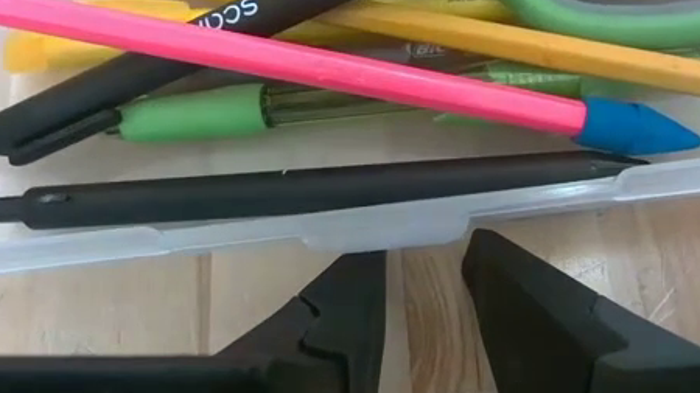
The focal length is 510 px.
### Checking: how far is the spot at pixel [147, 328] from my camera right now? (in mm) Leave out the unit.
107

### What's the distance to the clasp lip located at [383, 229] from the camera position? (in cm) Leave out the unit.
10.2

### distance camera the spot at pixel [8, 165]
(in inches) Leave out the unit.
4.8

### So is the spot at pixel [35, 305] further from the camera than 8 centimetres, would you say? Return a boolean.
true

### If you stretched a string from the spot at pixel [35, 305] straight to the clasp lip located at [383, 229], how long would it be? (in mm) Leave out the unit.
75

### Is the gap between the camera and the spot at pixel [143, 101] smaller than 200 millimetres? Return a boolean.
true

